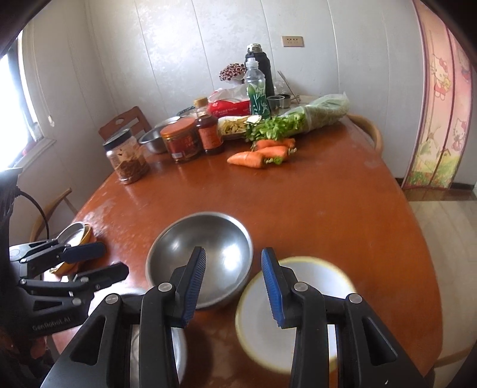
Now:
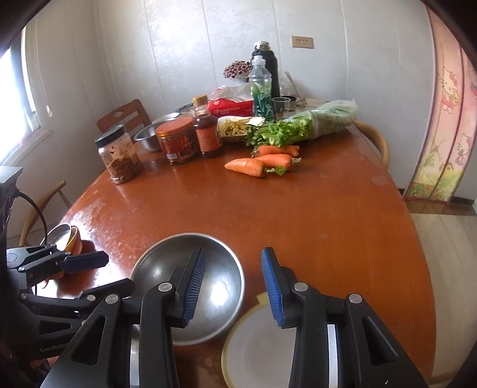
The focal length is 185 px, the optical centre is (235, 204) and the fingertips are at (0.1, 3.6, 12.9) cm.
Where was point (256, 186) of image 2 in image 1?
[257, 176]
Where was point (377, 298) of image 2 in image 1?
[377, 267]
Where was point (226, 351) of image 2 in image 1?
[240, 309]
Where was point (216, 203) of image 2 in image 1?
[222, 193]
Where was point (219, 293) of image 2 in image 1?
[229, 261]
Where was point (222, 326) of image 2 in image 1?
[235, 286]
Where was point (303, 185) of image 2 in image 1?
[300, 173]
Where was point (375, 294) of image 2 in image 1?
[375, 263]
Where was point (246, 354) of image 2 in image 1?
[259, 318]
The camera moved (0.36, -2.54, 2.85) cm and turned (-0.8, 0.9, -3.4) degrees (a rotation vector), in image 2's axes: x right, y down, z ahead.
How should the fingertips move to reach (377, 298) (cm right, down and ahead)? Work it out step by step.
Same point in image 1: (377, 267)
Lens distortion: too large to triangulate
Estimated depth ≈ 15.3 cm
Right of the camera ≈ 17.5 cm
Down from the camera ≈ 11.6 cm
Offset = (right, down, depth) - fingertips = (17.5, 11.6, 15.3) - (0.1, 3.6, 12.9) = (17.4, 8.0, 2.4) cm
Would closing now pinch that exact spot? no
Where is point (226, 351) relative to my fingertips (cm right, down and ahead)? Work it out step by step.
Same point in image 1: (240, 309)
Lens distortion: too large to triangulate
Estimated depth ≈ 11.6 cm
Right of the camera ≈ -0.7 cm
Down from the camera ≈ 12.1 cm
Offset = (right, down, depth) - fingertips = (-0.7, 12.1, 11.6) - (0.1, 3.6, 12.9) = (-0.8, 8.5, -1.3) cm
Would closing now pinch that exact spot? no
